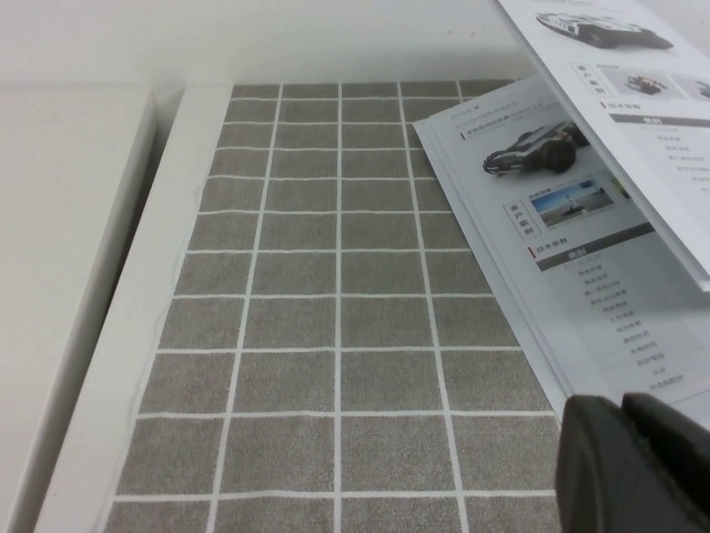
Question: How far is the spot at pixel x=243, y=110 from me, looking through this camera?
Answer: That's 0.575 m.

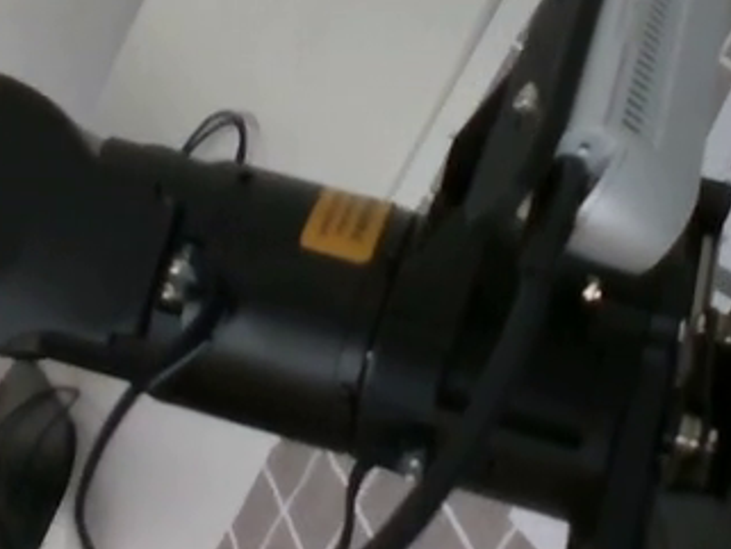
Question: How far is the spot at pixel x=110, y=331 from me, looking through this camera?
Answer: That's 0.272 m.

